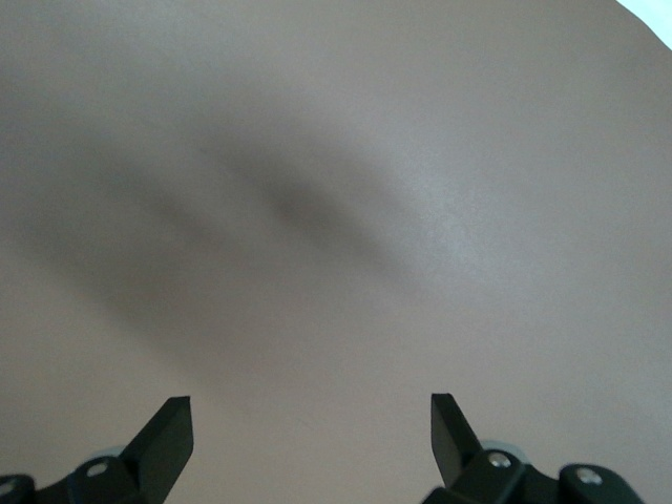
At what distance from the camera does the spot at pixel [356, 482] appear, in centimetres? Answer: 42.0 centimetres
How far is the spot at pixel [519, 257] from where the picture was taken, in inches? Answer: 14.4 inches
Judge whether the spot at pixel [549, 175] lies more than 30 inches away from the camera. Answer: no
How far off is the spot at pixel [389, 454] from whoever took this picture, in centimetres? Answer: 41.2 centimetres
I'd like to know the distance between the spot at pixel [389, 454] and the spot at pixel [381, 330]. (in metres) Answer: 0.133 metres
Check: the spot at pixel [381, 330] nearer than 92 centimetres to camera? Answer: yes
